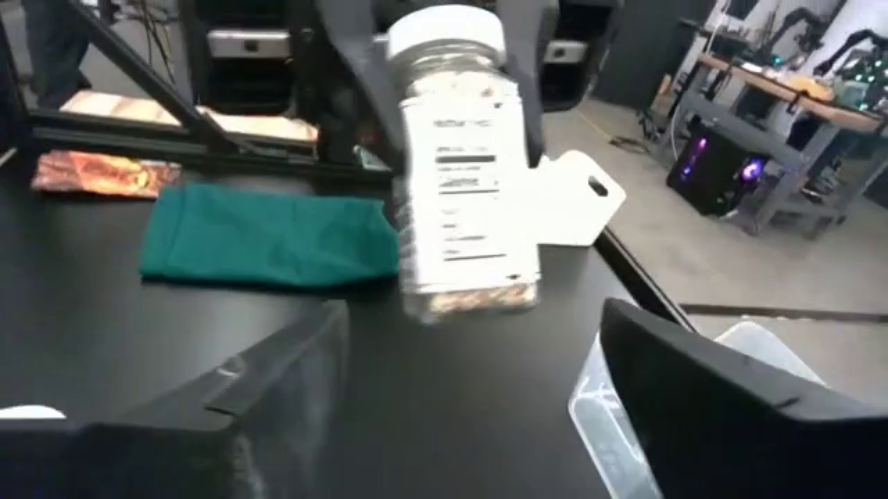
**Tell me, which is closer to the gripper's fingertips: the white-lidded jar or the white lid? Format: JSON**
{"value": "white-lidded jar"}

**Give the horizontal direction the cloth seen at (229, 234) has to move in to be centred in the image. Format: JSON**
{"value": "right"}

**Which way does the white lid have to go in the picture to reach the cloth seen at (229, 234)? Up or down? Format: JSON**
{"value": "down"}

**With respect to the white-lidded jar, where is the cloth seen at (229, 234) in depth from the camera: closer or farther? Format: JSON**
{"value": "farther"}

